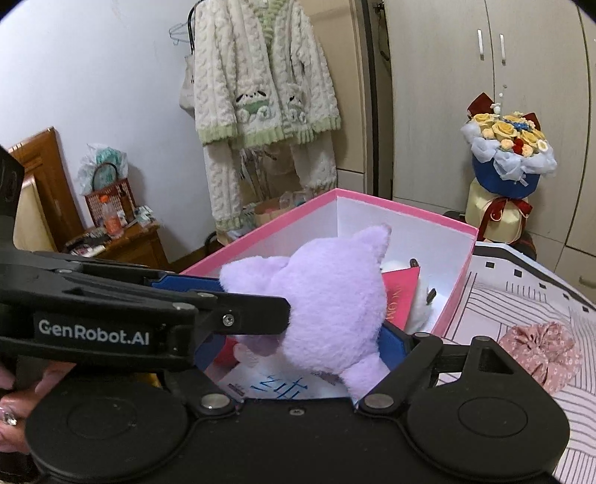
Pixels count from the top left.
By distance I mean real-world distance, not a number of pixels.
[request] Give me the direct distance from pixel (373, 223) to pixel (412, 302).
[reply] 162mm
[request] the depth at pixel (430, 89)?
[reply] 700mm
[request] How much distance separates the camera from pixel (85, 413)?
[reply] 41mm
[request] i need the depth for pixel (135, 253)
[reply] 969mm
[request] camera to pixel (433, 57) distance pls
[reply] 630mm
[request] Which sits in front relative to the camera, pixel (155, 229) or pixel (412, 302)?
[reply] pixel (412, 302)
